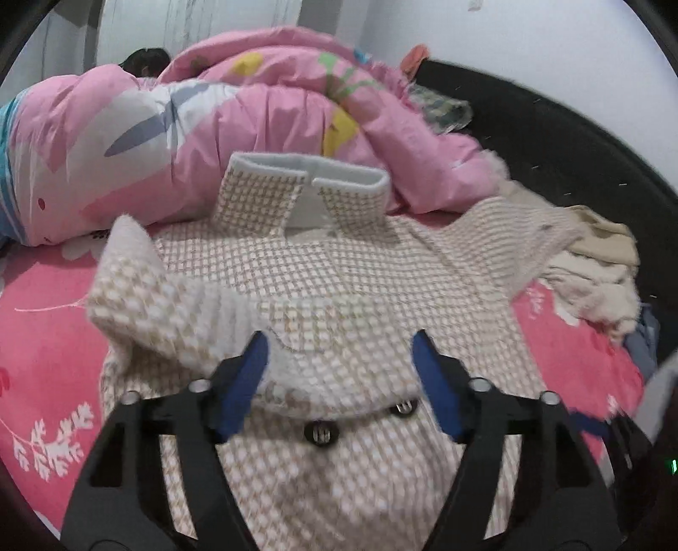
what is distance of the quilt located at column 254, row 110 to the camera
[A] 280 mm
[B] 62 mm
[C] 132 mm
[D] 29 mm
A
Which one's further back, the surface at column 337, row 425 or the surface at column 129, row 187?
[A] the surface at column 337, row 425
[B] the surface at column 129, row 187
B
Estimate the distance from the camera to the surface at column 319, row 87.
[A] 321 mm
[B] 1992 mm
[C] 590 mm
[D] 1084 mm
A
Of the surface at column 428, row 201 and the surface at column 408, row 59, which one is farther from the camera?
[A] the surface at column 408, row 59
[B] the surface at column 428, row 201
A
